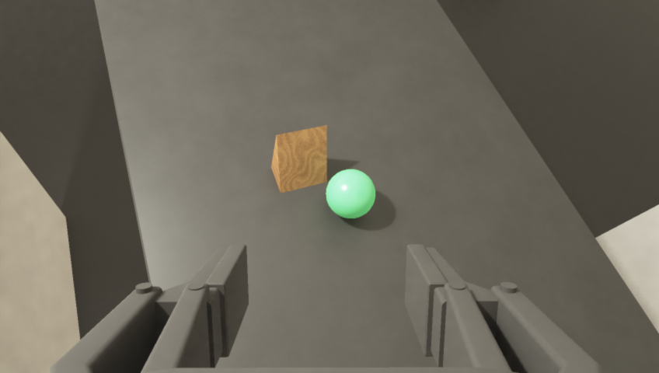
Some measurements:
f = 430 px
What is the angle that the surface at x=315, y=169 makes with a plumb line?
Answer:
29°
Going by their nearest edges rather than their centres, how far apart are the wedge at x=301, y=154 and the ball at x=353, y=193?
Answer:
1.8 centimeters
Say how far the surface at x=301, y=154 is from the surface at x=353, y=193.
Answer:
7.9 centimeters
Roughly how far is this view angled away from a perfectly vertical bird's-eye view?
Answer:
32°
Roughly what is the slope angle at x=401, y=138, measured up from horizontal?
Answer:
0°
